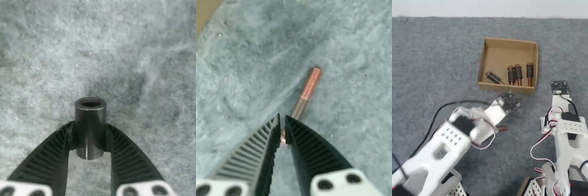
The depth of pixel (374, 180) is 16.7 centimeters.
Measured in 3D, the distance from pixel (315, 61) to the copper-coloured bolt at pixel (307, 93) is 3.0 centimeters.
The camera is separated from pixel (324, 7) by 16.1 centimeters.
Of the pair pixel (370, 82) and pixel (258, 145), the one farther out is pixel (370, 82).
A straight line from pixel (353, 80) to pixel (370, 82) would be 1.5 centimeters long.
